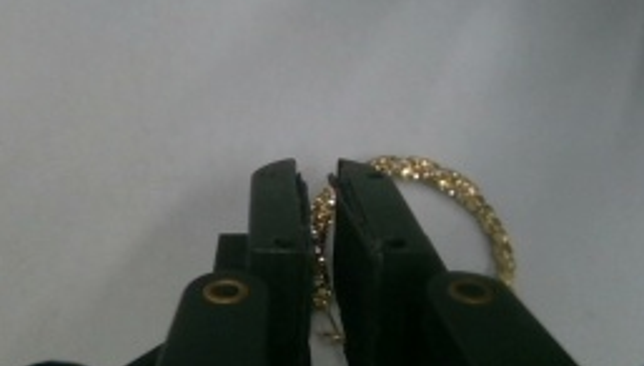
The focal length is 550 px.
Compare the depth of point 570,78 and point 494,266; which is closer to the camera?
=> Point 494,266
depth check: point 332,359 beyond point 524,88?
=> No
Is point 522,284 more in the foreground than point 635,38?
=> Yes
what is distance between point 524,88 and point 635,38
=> 37 millimetres
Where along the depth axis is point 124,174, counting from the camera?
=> 113 millimetres
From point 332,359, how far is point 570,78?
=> 93 millimetres
